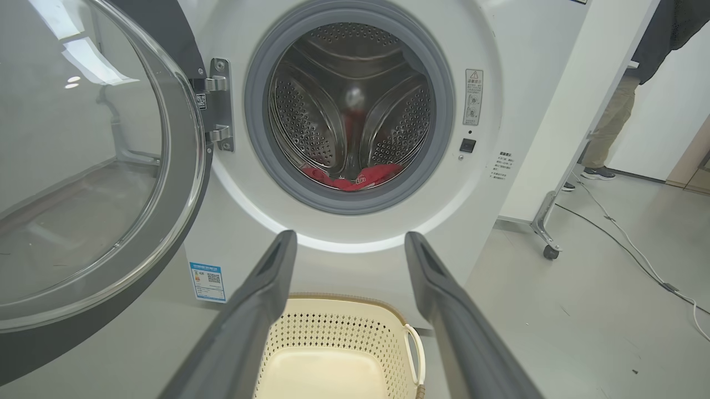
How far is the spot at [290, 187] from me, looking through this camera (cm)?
Its depth is about 48.4cm.
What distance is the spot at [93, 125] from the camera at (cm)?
The spot at [93, 125] sits about 24.3cm away.
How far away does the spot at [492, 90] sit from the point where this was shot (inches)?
Close to 15.4in.
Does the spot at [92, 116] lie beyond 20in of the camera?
no
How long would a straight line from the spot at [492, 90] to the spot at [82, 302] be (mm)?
They're about 523mm apart.
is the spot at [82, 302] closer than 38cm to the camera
yes
